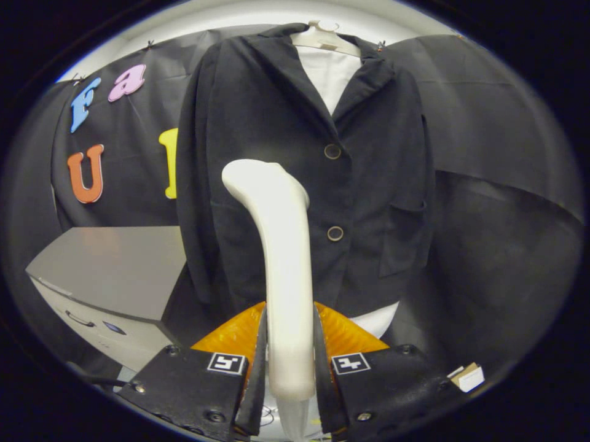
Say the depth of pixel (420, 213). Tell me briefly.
Roughly 0.283 m from the viewpoint.
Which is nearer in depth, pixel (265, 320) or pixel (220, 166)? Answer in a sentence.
Pixel (265, 320) sits closer.
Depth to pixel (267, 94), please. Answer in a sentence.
I'd say 0.193 m.
